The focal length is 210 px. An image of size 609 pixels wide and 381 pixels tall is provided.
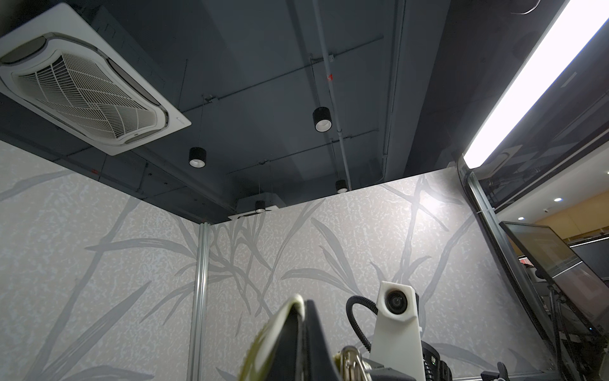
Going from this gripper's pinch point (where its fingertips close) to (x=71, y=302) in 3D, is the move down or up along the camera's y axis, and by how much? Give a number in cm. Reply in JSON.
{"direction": "down", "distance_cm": 18.5}

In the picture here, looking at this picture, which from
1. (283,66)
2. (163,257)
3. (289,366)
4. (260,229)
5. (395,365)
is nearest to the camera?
(289,366)

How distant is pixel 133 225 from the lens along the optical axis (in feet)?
2.117

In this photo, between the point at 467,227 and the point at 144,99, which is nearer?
the point at 467,227

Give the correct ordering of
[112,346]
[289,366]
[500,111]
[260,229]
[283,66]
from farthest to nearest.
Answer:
[283,66] > [260,229] > [112,346] > [500,111] > [289,366]

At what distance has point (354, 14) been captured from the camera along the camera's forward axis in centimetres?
219.4

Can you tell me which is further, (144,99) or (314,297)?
(144,99)

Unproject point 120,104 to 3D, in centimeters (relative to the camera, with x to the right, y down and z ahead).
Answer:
(-144.1, -62.3, 167.2)

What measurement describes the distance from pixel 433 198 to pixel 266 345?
81.9 cm

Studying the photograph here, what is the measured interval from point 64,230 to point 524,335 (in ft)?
3.810

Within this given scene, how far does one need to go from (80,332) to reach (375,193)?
89.0 cm

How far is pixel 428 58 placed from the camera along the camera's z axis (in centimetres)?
210.2

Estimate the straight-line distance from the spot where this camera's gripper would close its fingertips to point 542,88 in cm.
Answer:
60.4

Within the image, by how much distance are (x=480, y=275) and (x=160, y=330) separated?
38.85 inches

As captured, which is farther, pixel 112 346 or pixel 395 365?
pixel 112 346

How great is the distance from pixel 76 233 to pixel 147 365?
396 mm

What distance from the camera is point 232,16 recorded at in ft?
6.840

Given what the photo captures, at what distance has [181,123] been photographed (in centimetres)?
195.4

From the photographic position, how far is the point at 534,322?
54.2 cm

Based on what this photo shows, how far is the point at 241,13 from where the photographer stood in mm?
2073

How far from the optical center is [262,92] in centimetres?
284.5

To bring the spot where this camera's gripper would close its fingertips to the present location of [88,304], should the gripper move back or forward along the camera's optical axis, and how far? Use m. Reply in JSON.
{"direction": "forward", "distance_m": 0.414}

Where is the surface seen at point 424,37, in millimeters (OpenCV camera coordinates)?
(1105, -1290, 1936)

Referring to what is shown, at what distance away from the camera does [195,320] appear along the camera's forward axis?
2.563 feet

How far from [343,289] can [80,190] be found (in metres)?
0.782

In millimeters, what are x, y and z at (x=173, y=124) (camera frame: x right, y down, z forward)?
(-1182, -553, 1945)

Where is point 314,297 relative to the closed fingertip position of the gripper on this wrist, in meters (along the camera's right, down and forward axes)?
(0.040, 0.294, 0.639)
